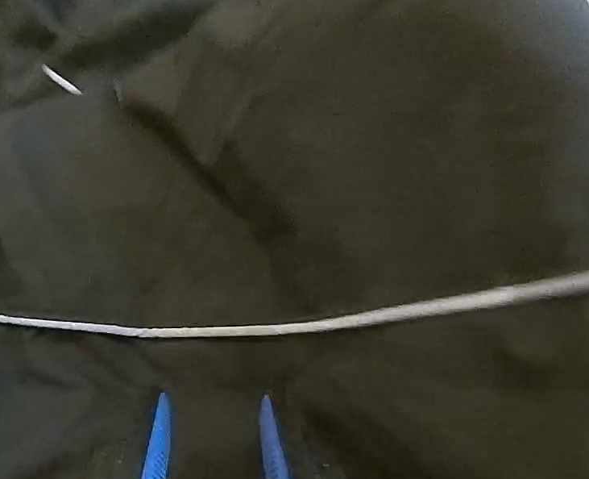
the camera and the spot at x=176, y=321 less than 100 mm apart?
No
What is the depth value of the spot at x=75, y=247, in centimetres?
19.4 cm
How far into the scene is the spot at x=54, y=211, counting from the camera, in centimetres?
19.9 cm
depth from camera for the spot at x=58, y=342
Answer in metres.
0.182 m
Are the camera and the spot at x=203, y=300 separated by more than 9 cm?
Yes
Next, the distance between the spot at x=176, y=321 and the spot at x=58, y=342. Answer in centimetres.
5.3 cm
